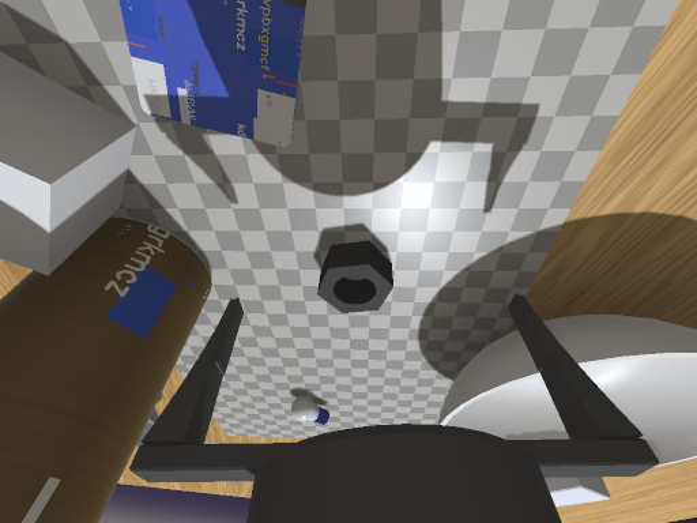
viewer distance to the block at (55, 168) (metres):
0.091
the bulb at (309, 410) camera distance (metres):
0.253
Distance (the bowl at (626, 383), the nut at (350, 289)) (metres):
0.198
distance between the block at (55, 168) and the spot at (355, 249) (metres):
0.106
real distance the can at (90, 365) to the bulb at (309, 410) (metres):
0.182
the nut at (350, 289) depth value (metres):
0.165
the bowl at (626, 383) depth (from camera) (metres):
0.209
estimated 3D distance, the spot at (534, 296) to the spot at (255, 322) (metres):
0.163
